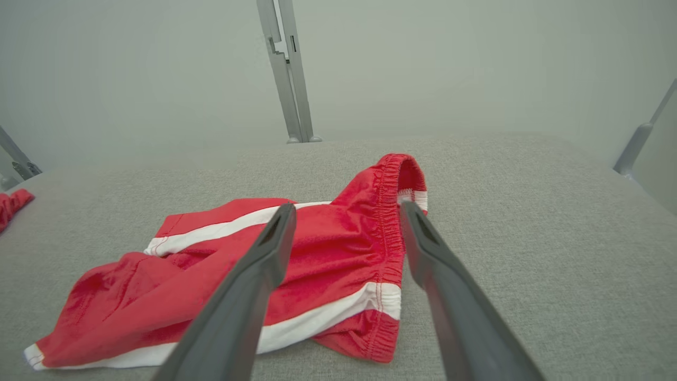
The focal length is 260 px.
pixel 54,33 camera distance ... 24.6 inches
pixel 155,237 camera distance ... 10.9 inches
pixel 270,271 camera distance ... 3.2 inches
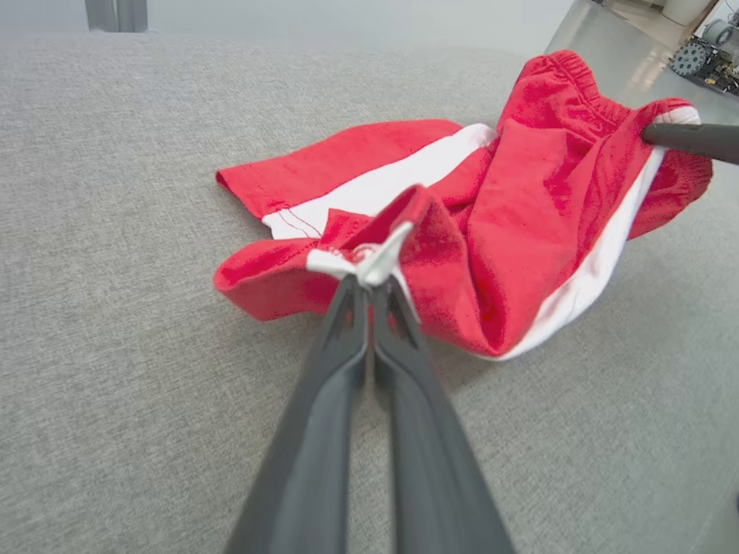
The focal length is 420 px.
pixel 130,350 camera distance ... 5.8 inches
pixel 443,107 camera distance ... 14.3 inches
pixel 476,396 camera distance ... 7.5 inches
